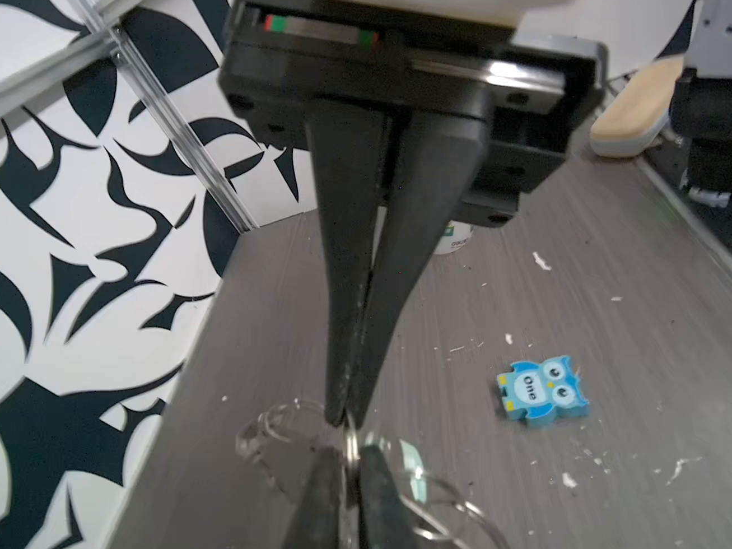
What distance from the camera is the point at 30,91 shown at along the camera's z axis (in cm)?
47.0

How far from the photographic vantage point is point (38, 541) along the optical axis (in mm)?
421

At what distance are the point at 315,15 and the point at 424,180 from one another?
0.05 metres

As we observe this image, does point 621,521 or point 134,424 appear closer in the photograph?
point 621,521

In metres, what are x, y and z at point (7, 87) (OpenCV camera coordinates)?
(-0.456, -0.222, 0.442)

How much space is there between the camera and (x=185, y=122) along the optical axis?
0.73m

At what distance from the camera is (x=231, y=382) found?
551 mm

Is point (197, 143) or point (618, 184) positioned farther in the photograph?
point (197, 143)

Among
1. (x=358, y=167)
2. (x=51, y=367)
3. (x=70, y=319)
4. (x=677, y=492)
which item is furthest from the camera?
(x=70, y=319)

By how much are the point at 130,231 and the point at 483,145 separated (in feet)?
2.20

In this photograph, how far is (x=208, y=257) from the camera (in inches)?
30.24

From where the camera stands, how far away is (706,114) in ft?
1.20

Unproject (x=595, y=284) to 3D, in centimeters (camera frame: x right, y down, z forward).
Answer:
(25.1, 0.9, 43.1)

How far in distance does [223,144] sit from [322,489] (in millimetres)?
800

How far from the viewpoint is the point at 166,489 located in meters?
0.47

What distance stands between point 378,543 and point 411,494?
33.0cm

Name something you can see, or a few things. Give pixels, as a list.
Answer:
- keyring (351, 449)

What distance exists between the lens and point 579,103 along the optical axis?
0.10 metres
